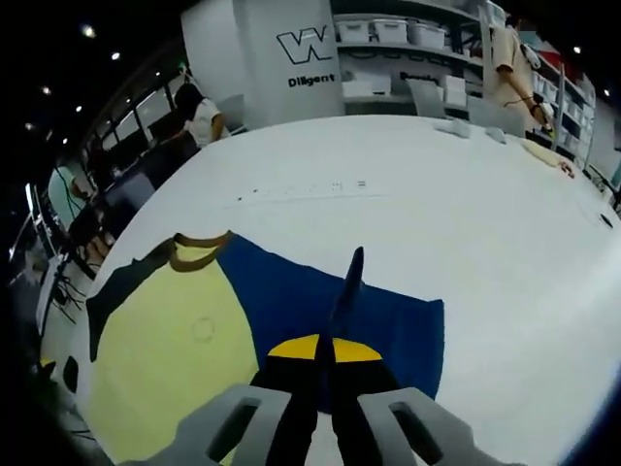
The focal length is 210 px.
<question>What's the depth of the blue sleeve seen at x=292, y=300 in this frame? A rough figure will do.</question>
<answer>8 in.</answer>
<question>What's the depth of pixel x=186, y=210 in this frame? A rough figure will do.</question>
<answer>16 in.</answer>
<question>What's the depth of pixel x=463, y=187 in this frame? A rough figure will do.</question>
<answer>12 in.</answer>
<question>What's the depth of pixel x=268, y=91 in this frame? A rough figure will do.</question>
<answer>74 in.</answer>
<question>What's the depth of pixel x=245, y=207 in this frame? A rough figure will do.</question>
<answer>14 in.</answer>
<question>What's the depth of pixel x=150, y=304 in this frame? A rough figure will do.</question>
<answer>9 in.</answer>
